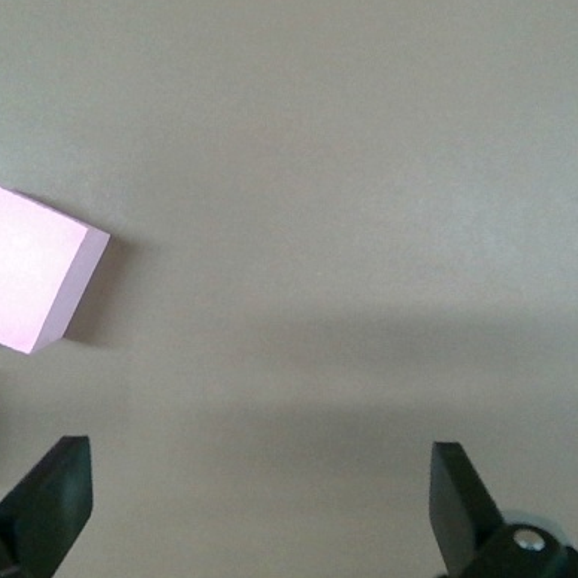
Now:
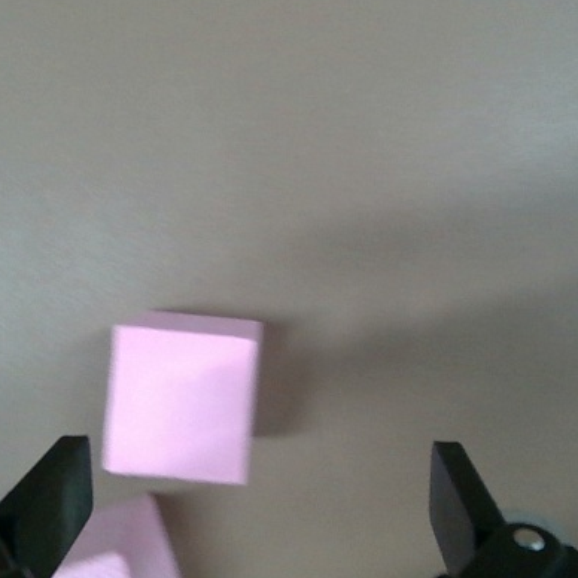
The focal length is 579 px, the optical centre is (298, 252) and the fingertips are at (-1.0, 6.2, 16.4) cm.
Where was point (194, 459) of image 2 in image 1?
out of view
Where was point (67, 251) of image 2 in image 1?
out of view
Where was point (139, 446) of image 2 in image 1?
out of view
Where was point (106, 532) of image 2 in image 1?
out of view
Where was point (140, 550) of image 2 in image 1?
out of view
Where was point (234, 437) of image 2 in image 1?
[40, 311]
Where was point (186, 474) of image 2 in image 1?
out of view
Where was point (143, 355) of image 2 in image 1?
out of view
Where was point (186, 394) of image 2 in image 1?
[5, 254]
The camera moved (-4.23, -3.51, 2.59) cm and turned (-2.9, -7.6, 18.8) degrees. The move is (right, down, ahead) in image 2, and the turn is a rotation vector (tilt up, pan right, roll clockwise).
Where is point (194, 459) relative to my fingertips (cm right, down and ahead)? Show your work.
Same point in image 1: out of view, so can't triangulate
Depth by eye ≈ 24.1 cm
Right of the camera = (x − centre x) × depth ÷ focal length = (194 − 298) × 24.1 ÷ 579 = -4.3 cm
Down from the camera = (y − centre y) × depth ÷ focal length = (459 − 252) × 24.1 ÷ 579 = 8.6 cm
From the fingertips = (right, down, depth) − fingertips = (-4.3, 8.6, 24.1) − (-1.0, 6.2, 16.4) = (-3.3, 2.4, 7.7) cm
Would the fingertips close on that exact spot? no
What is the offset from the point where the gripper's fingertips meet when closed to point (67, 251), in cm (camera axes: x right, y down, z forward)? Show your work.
Same point in image 1: out of view, so can't triangulate
Depth by eye ≈ 29.8 cm
Right of the camera = (x − centre x) × depth ÷ focal length = (67 − 298) × 29.8 ÷ 579 = -11.9 cm
Down from the camera = (y − centre y) × depth ÷ focal length = (251 − 252) × 29.8 ÷ 579 = -0.1 cm
From the fingertips = (right, down, depth) − fingertips = (-11.9, -0.1, 29.8) − (-1.0, 6.2, 16.4) = (-10.9, -6.3, 13.4) cm
Would the fingertips close on that exact spot? no
